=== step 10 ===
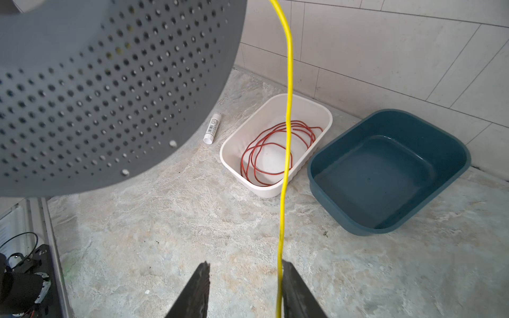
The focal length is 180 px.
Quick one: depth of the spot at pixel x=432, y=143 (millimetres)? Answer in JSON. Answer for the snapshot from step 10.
{"estimate_mm": 356}
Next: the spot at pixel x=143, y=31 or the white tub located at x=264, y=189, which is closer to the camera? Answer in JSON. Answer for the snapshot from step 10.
{"estimate": "spot at pixel x=143, y=31"}
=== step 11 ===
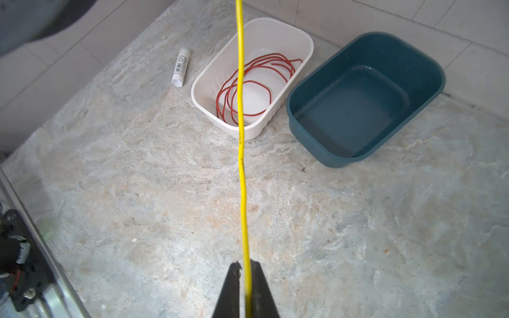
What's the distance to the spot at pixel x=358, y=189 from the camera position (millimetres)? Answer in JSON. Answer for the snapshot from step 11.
{"estimate_mm": 325}
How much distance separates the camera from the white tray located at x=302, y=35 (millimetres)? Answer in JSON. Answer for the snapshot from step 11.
{"estimate_mm": 380}
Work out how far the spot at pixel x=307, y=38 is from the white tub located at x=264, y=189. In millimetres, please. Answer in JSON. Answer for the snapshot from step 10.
{"estimate_mm": 383}
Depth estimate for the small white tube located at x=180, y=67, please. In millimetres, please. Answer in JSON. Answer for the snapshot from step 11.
{"estimate_mm": 437}
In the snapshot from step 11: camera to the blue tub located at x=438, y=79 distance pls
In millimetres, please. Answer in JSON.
{"estimate_mm": 319}
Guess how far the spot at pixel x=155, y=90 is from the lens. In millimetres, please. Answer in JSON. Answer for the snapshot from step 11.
{"estimate_mm": 449}
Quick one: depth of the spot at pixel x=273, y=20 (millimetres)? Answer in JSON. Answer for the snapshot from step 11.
{"estimate_mm": 398}
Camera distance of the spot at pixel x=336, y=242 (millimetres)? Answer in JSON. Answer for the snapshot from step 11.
{"estimate_mm": 297}
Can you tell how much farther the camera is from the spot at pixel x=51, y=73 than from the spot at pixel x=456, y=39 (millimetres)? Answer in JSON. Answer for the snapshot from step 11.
{"estimate_mm": 124}
